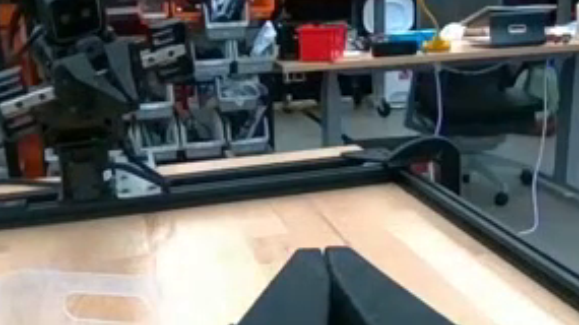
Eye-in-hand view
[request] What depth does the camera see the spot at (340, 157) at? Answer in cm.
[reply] 84.7cm
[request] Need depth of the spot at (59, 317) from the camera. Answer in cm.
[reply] 50.7cm
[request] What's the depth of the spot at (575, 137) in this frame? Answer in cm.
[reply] 313.7cm
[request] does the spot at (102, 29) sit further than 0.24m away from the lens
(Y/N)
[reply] Y
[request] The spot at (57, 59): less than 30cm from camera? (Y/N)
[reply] N
